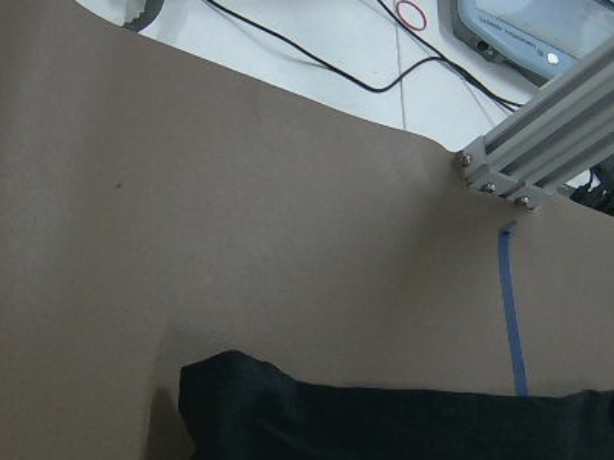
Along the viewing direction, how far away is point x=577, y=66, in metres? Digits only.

0.465

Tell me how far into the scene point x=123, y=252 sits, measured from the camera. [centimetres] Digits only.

36.7

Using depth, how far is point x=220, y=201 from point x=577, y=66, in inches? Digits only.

9.5

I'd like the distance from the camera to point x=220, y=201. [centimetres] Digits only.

41.6

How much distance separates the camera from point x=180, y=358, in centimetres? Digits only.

35.6

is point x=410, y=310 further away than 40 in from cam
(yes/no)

No

